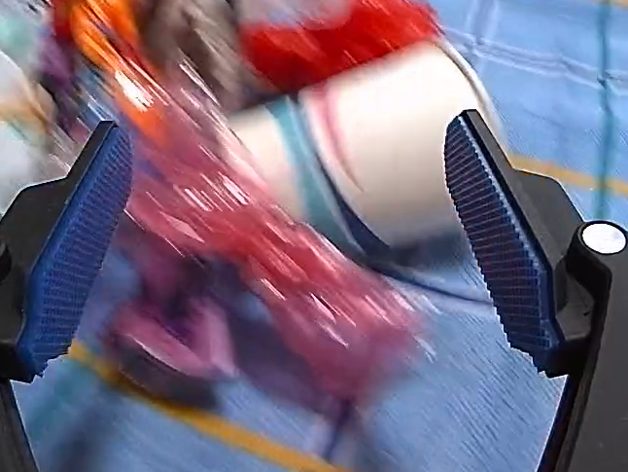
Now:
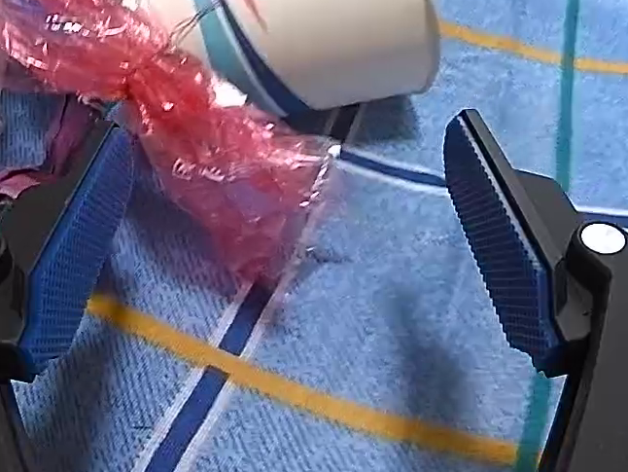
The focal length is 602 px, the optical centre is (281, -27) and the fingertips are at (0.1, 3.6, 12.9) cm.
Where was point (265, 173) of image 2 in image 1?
[347, 300]
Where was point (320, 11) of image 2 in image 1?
[398, 157]
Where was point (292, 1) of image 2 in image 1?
[374, 150]
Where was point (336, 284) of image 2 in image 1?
[409, 397]
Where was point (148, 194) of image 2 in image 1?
[248, 322]
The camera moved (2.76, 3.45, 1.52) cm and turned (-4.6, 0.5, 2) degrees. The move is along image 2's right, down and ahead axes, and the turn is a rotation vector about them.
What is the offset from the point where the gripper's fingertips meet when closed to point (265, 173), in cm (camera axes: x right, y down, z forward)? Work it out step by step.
In image 1: (347, 300)
Lens distortion: too large to triangulate
Depth by eye ≈ 12.3 cm
Right of the camera = (x - centre x) × depth / focal length = (265 - 281) × 12.3 / 602 = -0.3 cm
Down from the camera = (y - centre y) × depth / focal length = (173 - (-27)) × 12.3 / 602 = 4.1 cm
From the fingertips = (right, down, depth) - fingertips = (-0.3, 4.1, 12.3) - (0.1, 3.6, 12.9) = (-0.4, 0.5, -0.6) cm
Between the fingers? yes
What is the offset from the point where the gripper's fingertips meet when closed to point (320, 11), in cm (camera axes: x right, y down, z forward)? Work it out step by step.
In image 1: (398, 157)
Lens distortion: too large to triangulate
Depth by eye ≈ 17.2 cm
Right of the camera = (x - centre x) × depth / focal length = (320 - 281) × 17.2 / 602 = 1.1 cm
Down from the camera = (y - centre y) × depth / focal length = (11 - (-27)) × 17.2 / 602 = 1.1 cm
From the fingertips = (right, down, depth) - fingertips = (1.1, 1.1, 17.2) - (0.1, 3.6, 12.9) = (1.0, -2.5, 4.3) cm
Between the fingers? no
